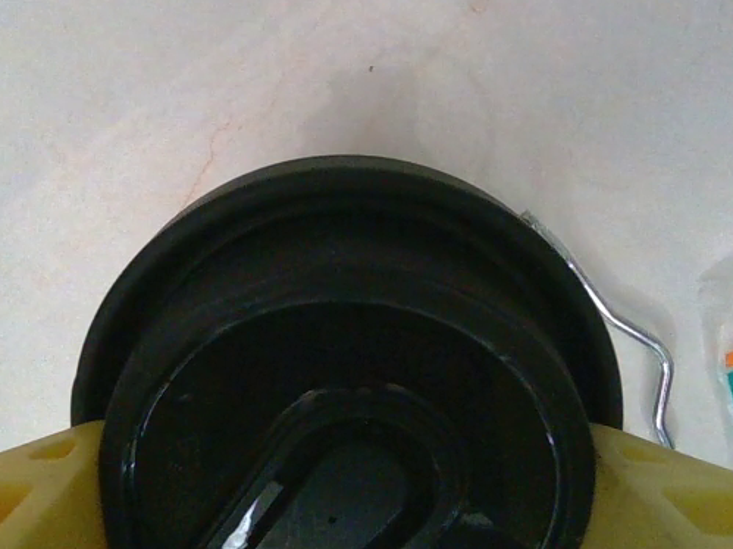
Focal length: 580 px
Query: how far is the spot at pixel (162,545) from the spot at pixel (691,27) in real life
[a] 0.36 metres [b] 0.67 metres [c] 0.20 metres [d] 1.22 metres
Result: [c]
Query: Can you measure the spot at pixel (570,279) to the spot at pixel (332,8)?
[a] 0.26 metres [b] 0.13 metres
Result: [b]
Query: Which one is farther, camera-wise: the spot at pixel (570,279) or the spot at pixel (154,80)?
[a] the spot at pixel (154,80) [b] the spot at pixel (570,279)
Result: [a]
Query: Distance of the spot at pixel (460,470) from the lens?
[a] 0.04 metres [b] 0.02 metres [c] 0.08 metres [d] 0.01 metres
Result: [c]
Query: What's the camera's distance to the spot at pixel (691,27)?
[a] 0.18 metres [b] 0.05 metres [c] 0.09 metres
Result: [a]
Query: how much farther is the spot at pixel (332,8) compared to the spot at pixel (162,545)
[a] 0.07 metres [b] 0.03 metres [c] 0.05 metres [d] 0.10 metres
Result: [d]
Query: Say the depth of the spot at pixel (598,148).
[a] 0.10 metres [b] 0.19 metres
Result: [b]
